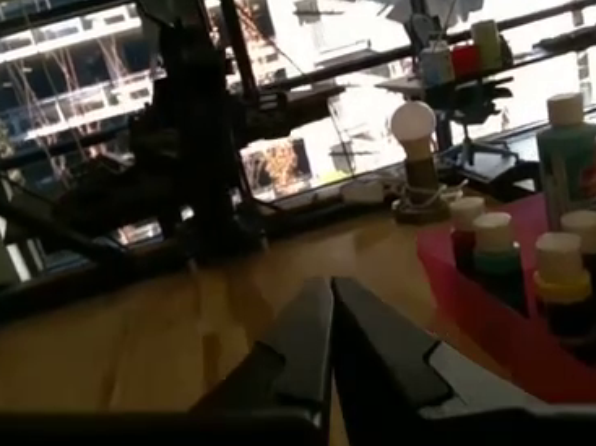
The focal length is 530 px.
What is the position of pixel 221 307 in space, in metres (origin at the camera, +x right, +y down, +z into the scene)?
(-0.088, 0.097, 0.605)

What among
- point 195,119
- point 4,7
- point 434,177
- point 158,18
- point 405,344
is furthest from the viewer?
point 4,7

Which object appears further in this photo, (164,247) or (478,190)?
(164,247)

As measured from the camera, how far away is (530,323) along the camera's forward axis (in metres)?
0.325

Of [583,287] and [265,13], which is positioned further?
[265,13]

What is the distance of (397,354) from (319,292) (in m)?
0.027

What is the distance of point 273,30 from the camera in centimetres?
350.1

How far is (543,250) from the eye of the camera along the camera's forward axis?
32.9 cm

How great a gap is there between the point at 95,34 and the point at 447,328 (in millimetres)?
3474

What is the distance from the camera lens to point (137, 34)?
3.367 m

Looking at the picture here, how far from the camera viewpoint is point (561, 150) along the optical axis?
1.386 feet

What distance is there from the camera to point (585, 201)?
43.1 centimetres

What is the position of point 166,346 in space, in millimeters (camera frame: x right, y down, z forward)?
(-137, 128, 549)

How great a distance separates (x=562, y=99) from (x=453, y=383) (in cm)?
42.4

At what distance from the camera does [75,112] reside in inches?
136.04

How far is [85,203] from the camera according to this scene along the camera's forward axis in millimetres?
1002

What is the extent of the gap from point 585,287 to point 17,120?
3.793 meters

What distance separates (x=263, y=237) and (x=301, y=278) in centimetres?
14.5

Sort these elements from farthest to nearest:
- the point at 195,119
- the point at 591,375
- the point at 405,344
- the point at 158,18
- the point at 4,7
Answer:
the point at 4,7
the point at 158,18
the point at 195,119
the point at 591,375
the point at 405,344

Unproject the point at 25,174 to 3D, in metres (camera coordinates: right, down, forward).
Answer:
(-1.872, -0.334, 3.535)

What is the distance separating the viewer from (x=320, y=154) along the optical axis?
361.7 centimetres

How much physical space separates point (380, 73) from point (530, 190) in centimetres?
318.7

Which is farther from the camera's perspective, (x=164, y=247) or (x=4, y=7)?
(x=4, y=7)
